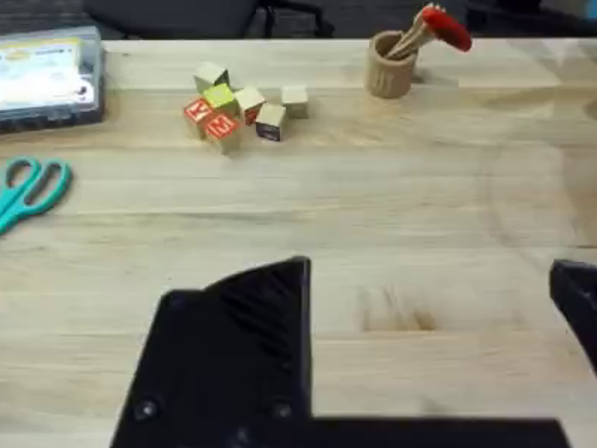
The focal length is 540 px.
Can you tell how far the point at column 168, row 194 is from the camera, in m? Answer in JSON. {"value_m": 0.62}
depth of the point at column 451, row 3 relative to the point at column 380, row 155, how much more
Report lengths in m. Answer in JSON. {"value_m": 1.28}
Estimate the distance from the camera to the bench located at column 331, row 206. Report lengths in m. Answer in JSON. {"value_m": 0.61}
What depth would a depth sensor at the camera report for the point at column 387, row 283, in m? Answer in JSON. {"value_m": 0.56}
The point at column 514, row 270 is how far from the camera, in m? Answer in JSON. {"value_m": 0.56}
